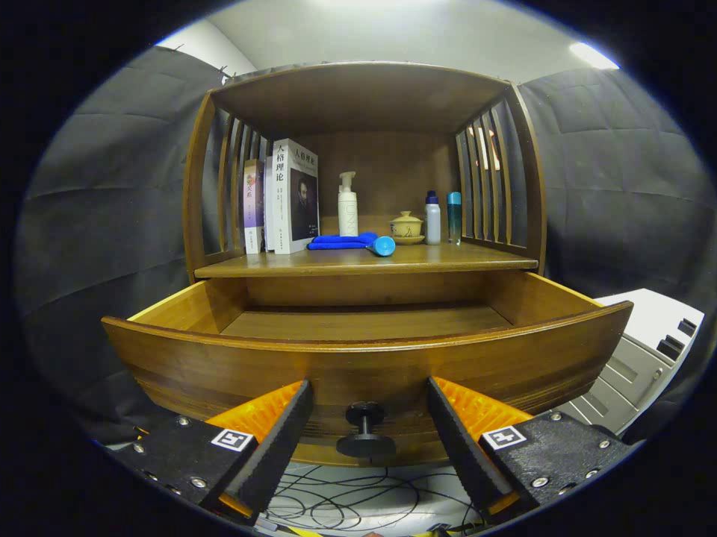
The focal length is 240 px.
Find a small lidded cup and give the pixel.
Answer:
[407,226]

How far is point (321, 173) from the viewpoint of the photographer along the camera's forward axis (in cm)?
62.2

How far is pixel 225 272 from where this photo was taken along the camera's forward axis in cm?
32.2

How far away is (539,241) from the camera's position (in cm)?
29.6

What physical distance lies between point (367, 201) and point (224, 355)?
1.911 feet

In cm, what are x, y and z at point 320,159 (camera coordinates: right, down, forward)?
(-10.8, -34.7, 61.3)

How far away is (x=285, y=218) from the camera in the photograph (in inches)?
17.49

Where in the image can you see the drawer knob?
(365, 430)

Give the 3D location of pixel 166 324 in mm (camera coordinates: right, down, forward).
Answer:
(-230, 72, 217)

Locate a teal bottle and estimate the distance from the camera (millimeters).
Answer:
[452,216], 547 millimeters

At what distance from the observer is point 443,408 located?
0.322 feet

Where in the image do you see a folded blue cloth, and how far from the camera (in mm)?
(337, 239), 513 mm

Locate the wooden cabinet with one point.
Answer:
(360, 98)

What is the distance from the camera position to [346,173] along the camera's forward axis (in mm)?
517

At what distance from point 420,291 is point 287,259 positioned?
254mm

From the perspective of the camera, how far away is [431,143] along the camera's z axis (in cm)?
59.6

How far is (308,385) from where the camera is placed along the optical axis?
0.131 meters

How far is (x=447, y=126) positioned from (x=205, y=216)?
34.12 inches

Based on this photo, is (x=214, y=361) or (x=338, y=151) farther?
(x=338, y=151)

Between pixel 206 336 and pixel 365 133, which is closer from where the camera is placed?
pixel 206 336

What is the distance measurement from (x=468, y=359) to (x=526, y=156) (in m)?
0.378

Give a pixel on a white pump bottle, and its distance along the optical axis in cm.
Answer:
(347, 205), 53.6 cm

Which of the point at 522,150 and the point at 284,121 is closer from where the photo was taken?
the point at 522,150
